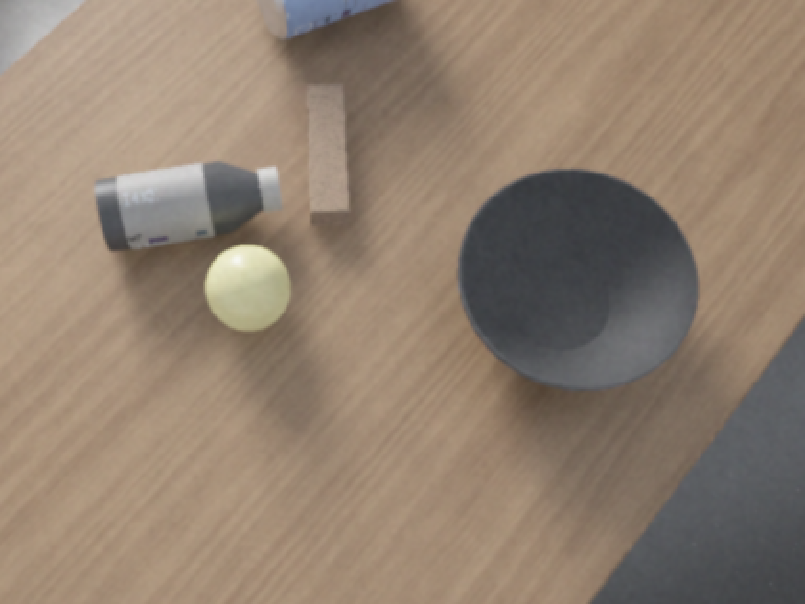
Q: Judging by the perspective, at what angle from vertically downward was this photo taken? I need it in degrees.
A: 23°
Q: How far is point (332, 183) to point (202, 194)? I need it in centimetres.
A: 9.5cm
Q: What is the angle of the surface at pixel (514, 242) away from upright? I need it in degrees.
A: 54°
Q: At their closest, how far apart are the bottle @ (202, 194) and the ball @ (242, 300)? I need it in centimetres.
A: 2.0cm
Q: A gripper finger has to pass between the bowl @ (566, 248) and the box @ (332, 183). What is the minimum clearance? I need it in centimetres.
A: 8.6cm
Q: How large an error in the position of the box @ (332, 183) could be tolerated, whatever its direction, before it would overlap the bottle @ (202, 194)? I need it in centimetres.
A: 2.0cm
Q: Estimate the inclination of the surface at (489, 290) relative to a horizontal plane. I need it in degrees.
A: 35°
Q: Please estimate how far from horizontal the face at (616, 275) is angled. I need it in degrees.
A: 32°
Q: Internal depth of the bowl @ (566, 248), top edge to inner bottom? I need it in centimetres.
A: 4.8cm
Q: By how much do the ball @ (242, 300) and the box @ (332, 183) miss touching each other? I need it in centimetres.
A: 4.6cm
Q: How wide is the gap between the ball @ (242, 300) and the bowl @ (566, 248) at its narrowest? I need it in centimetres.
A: 11.1cm
